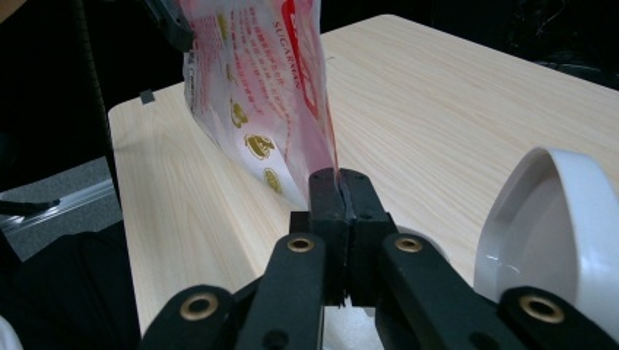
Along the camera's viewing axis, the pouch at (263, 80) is 13.5 centimeters out.
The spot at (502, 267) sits 13.6 centimeters from the camera.
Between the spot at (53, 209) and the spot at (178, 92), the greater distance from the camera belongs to the spot at (53, 209).
